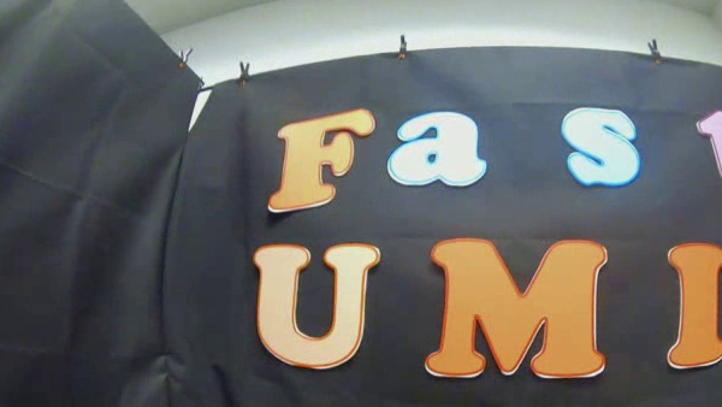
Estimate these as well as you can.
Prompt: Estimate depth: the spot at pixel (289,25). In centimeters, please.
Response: Approx. 233.5 cm.

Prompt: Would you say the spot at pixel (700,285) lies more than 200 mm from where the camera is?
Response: Yes.

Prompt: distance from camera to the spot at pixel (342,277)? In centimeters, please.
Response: Approx. 74.2 cm.

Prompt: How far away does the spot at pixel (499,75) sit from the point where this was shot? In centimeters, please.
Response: Approx. 87.9 cm.

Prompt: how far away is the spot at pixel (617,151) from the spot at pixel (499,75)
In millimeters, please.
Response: Approx. 372 mm.

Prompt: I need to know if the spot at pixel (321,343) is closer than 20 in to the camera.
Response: No.

